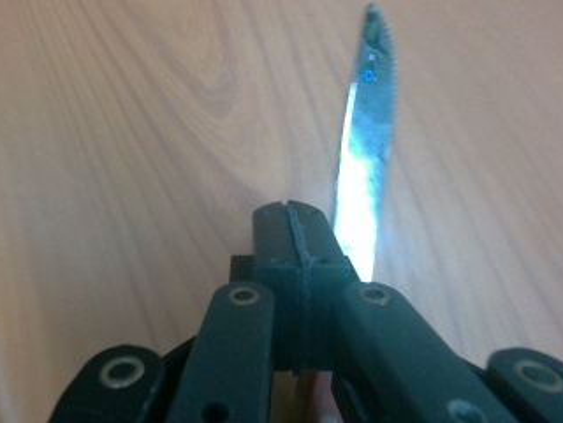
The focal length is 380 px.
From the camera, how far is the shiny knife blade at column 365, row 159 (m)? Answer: 0.134 meters.
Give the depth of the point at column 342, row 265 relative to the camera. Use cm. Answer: 7.9 centimeters.
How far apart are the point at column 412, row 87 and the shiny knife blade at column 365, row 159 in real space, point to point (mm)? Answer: 31 millimeters.
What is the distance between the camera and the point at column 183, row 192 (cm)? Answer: 13.3 centimeters.
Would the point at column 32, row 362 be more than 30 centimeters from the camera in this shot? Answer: No.
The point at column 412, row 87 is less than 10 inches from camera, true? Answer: Yes.
